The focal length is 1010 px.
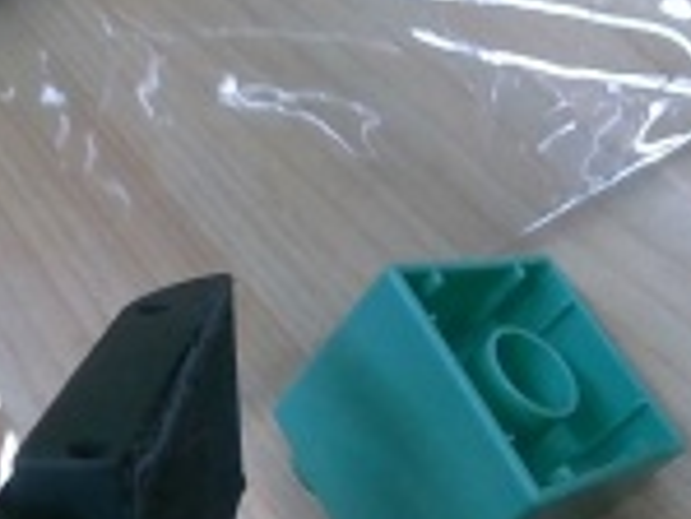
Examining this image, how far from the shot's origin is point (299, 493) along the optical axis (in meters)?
0.136

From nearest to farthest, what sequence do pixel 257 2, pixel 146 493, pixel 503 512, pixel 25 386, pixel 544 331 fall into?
pixel 146 493, pixel 503 512, pixel 544 331, pixel 25 386, pixel 257 2

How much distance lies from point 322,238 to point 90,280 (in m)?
0.036

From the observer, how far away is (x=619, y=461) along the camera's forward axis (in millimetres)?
111

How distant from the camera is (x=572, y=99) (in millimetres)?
152

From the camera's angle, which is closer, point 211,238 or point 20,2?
point 211,238

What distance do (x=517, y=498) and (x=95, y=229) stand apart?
0.086 metres

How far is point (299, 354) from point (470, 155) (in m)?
0.040

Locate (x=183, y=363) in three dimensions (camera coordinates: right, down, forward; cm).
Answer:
(-1.3, 0.9, 8.3)

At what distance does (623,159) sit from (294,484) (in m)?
0.067

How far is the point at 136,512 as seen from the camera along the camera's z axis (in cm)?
6.8

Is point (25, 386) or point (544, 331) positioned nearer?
point (544, 331)

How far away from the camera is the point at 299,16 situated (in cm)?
16.9

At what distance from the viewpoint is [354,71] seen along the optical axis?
0.162 metres

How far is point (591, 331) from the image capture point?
12.7 cm

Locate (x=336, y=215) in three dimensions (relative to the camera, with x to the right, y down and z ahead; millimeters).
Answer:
(-1, -7, 152)

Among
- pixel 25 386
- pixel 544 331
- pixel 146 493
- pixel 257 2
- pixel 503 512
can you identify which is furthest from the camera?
pixel 257 2

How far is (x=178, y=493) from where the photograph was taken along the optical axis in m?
0.077

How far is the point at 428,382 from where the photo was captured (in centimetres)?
10.9

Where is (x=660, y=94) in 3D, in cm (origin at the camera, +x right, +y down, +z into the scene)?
(4.8, -2.5, 15.0)

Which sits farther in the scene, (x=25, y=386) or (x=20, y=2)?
(x=20, y=2)
